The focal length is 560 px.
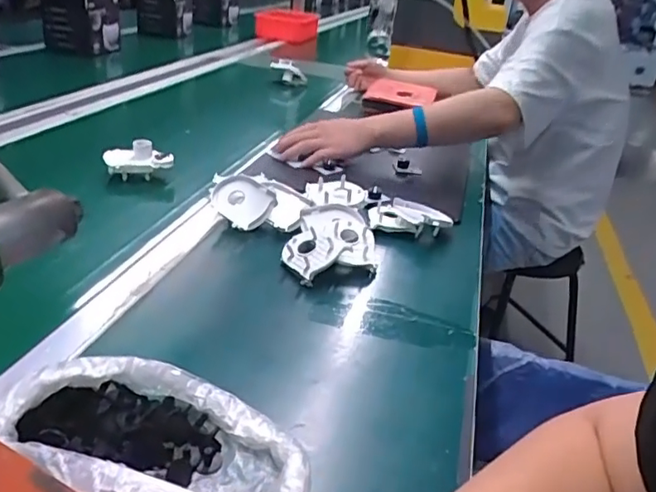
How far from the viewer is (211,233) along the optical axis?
0.706 m

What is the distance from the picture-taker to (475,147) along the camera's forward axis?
99.8cm

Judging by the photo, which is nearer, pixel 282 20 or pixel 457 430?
pixel 457 430

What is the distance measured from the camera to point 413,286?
0.661 m

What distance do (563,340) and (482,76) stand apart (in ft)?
2.363

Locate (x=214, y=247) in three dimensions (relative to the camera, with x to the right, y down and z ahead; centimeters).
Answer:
(-14.1, 0.2, 69.5)

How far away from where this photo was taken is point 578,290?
1369mm

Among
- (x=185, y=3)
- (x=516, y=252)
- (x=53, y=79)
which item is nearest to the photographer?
(x=516, y=252)

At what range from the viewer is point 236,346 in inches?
21.19

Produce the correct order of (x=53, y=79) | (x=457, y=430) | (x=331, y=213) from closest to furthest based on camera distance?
(x=457, y=430), (x=331, y=213), (x=53, y=79)

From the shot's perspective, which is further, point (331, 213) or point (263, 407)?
point (331, 213)

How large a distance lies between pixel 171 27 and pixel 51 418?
1.765 metres

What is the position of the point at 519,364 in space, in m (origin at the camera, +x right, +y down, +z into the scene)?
(0.279, 0.173, 0.812)

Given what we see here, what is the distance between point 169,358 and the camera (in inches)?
20.98

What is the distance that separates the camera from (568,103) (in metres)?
0.983

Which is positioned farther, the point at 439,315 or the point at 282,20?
the point at 282,20

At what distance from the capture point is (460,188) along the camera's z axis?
973mm

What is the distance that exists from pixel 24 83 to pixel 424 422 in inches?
67.76

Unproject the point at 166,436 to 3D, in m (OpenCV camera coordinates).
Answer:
(-0.121, 0.143, 0.419)

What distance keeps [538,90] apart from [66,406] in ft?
2.774

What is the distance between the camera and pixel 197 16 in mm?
2291

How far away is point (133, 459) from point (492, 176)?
986mm

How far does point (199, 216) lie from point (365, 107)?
740 millimetres
